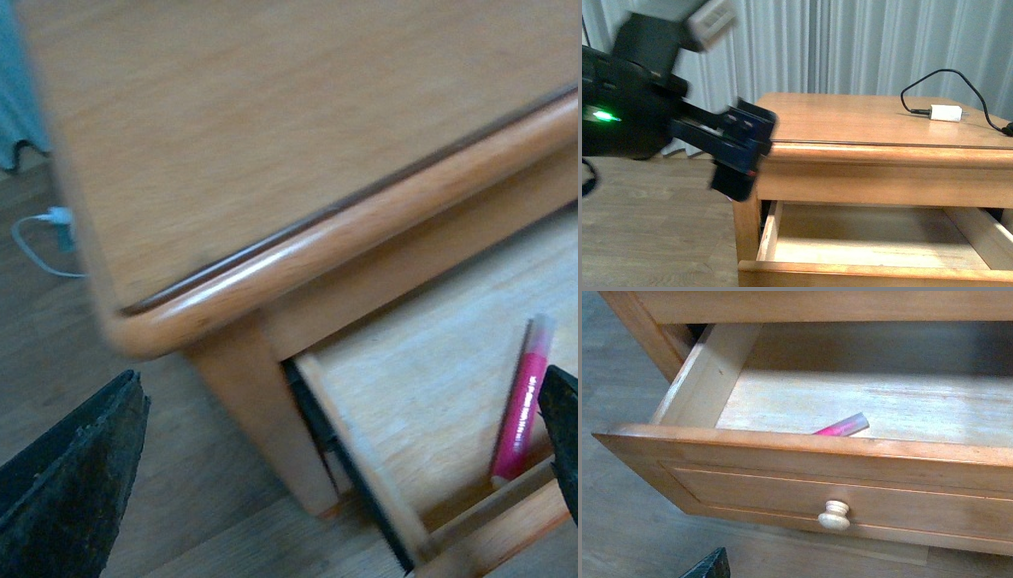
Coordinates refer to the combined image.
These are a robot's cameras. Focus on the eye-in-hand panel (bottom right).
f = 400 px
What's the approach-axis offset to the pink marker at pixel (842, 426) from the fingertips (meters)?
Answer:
Roughly 0.277m ahead of the tips.
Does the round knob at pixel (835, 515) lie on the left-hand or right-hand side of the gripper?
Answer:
Left, no doubt.
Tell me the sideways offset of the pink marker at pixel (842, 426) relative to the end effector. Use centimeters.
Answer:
I'd say 1.6cm left.
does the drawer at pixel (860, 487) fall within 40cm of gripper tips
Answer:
yes
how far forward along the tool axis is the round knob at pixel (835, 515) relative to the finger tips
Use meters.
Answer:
That'd be 0.164m.
